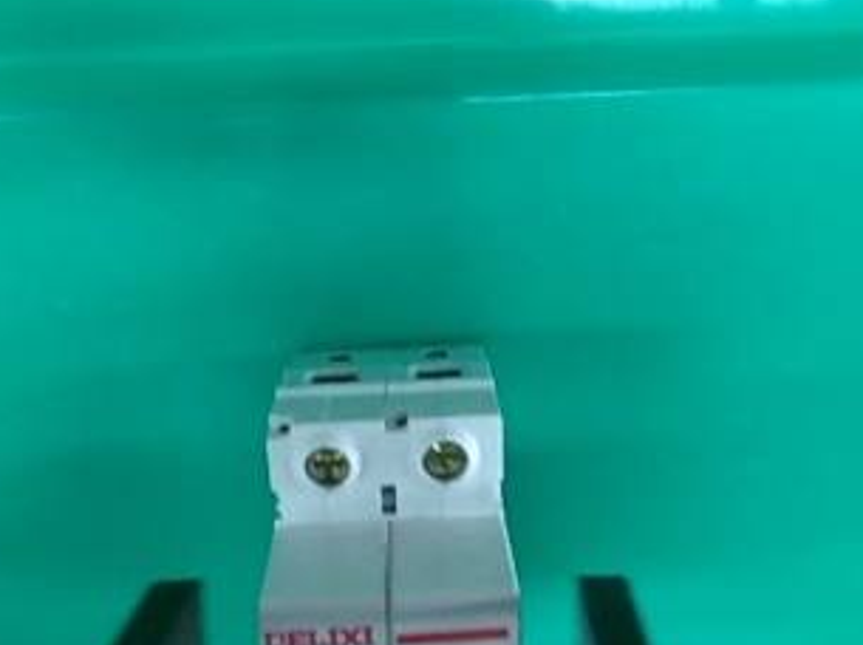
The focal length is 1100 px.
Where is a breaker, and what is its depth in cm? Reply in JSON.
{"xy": [391, 541], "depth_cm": 16.1}
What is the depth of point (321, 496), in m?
0.165
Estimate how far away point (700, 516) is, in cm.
21.4
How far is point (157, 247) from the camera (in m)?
0.200
